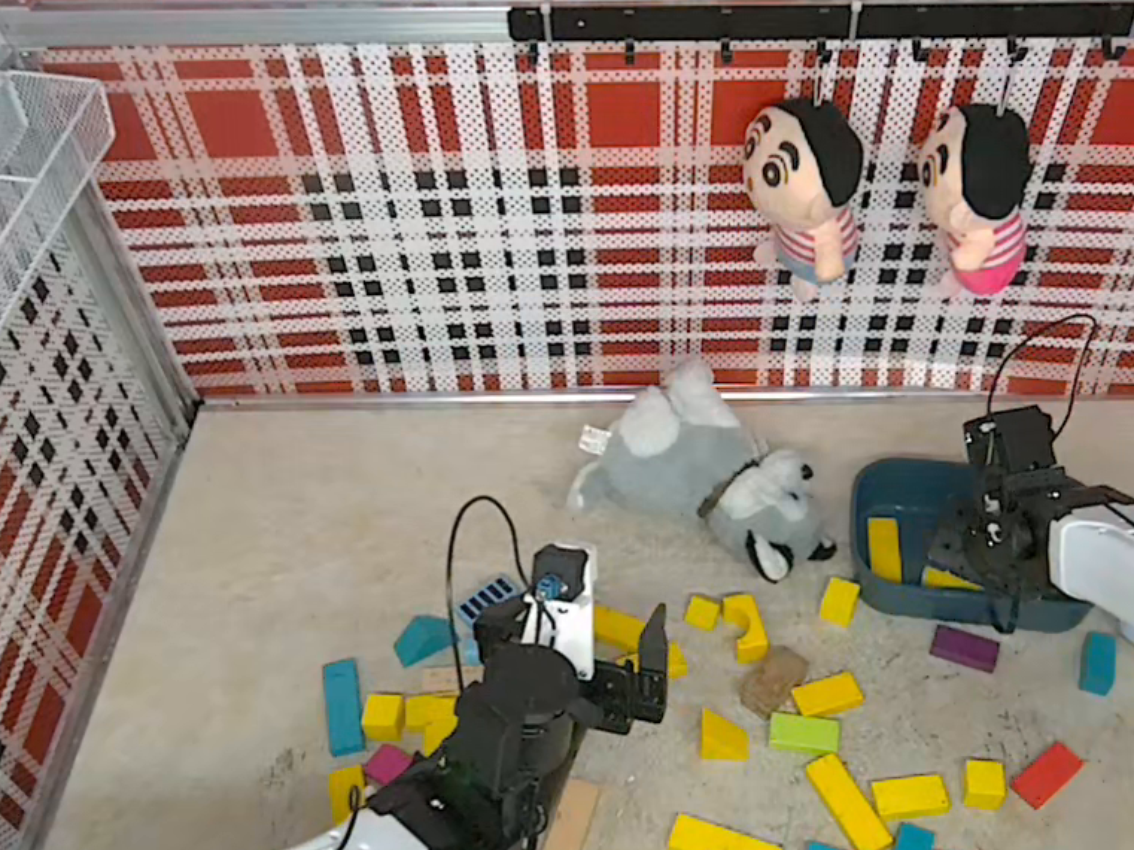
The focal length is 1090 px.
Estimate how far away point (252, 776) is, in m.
0.95
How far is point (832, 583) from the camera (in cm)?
105.3
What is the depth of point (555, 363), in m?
1.27
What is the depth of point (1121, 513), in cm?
72.6
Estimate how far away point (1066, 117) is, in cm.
101.6
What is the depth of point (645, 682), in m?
0.76
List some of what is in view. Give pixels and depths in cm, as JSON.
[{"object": "yellow triangular block", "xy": [718, 738], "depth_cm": 95.8}, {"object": "long yellow diagonal block", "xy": [851, 810], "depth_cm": 91.8}, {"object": "grey husky plush toy", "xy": [678, 442], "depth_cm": 106.2}, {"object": "purple block", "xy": [969, 650], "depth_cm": 102.5}, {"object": "dark brown wood block", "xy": [766, 691], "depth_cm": 97.0}]
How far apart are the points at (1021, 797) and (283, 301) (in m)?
0.89
